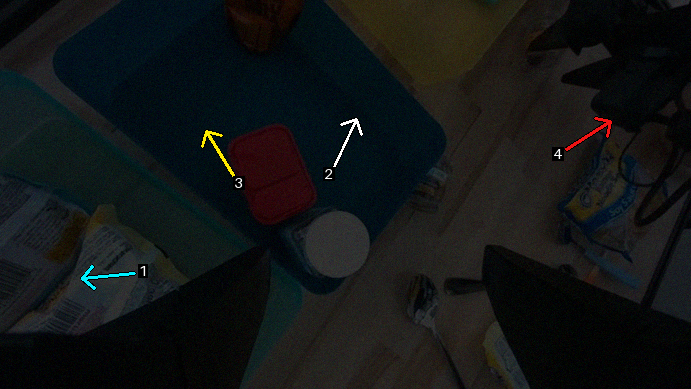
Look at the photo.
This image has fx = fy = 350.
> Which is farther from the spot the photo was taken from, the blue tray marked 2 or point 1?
the blue tray marked 2
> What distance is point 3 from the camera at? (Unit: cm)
approximately 31 cm
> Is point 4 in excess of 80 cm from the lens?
no
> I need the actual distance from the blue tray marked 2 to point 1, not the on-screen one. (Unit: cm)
approximately 26 cm
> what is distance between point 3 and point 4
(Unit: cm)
approximately 39 cm
